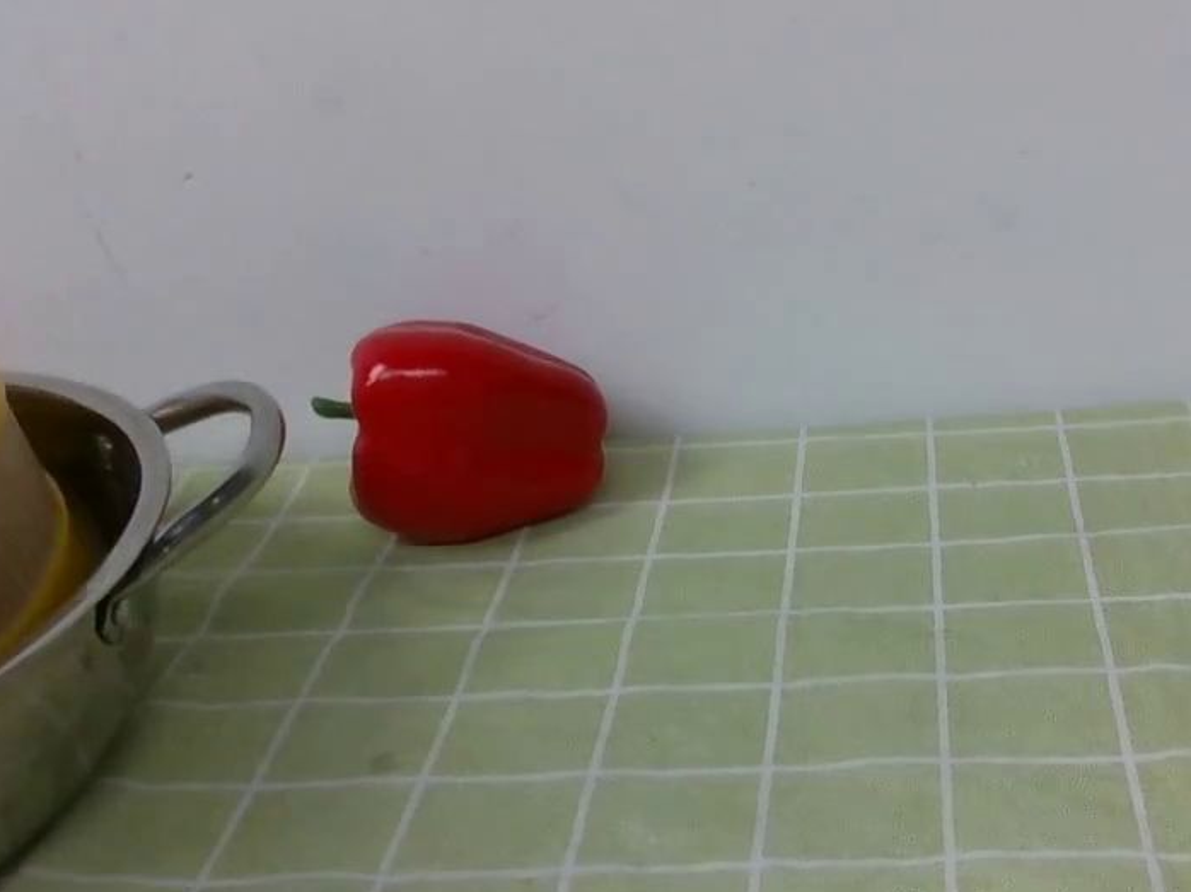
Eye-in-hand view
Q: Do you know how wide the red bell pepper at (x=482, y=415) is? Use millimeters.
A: Approximately 85 mm.
